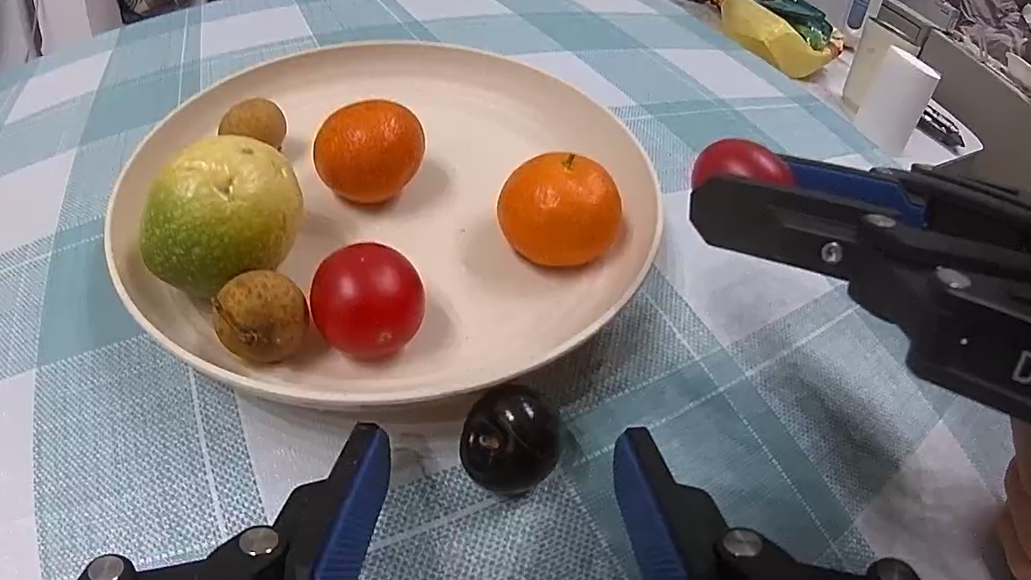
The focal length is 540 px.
(1) Look at the glossy dark plum. Is the round cream plate at (603, 133) farther from the camera than that, or closer?
Solution: Farther.
(2) Is the glossy dark plum wider than 1 cm in width? Return a boolean.
Solution: True
(3) For moving the glossy dark plum to the round cream plate at (603, 133), state the direction in the image: up or down.
Solution: Up.
